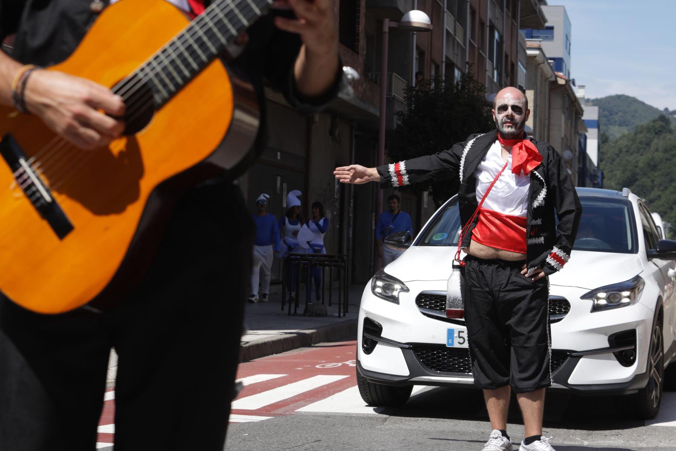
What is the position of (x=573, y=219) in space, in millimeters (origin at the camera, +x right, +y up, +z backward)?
(1293, 34, -6139)

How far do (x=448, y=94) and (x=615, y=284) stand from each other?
20.4 m

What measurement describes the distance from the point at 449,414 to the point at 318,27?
6097mm

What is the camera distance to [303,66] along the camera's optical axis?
2.22 m

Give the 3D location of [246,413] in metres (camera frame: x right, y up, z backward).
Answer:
(-0.63, -1.28, -7.69)

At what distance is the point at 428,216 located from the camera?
39.0 m

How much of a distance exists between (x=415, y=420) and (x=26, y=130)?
18.9ft

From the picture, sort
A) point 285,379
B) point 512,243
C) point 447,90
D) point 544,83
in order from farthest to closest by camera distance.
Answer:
point 544,83
point 447,90
point 285,379
point 512,243

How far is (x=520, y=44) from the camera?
57.4m

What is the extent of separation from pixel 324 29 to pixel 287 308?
53.4 feet

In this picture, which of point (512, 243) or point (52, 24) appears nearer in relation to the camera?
point (52, 24)

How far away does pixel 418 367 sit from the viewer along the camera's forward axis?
7504mm

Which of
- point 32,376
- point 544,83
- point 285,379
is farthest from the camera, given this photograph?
point 544,83

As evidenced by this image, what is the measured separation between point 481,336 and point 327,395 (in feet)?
9.42

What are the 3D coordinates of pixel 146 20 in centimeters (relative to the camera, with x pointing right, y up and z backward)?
(-36, 39, -213)

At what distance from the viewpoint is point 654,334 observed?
780 centimetres

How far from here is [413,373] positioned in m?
7.51

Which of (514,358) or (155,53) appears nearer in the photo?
(155,53)

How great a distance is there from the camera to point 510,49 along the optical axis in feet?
175

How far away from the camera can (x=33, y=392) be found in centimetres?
205

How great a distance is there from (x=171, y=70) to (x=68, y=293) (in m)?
0.45

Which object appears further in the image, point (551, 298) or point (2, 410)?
point (551, 298)

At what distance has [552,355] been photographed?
734 cm
